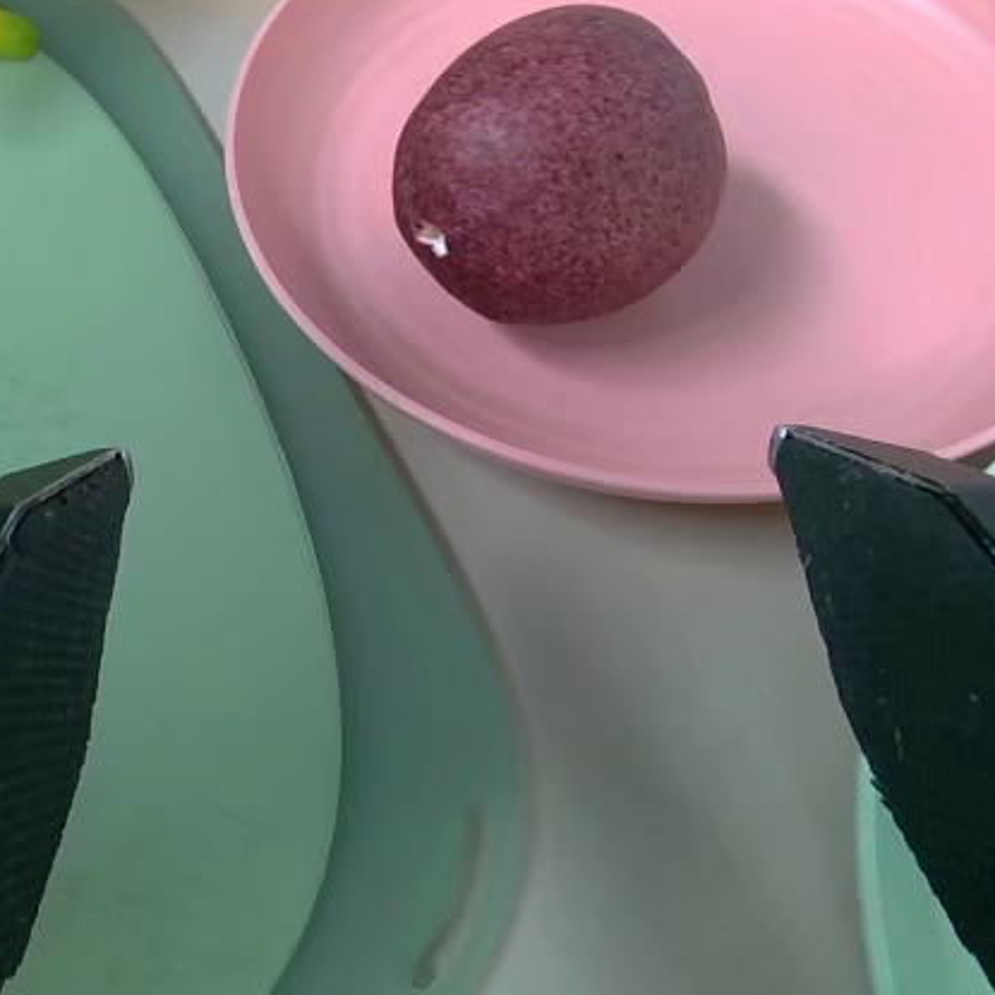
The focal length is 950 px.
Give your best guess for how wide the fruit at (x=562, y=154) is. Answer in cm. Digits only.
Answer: 6.1
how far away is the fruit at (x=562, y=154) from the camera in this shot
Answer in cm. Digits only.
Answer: 16.4
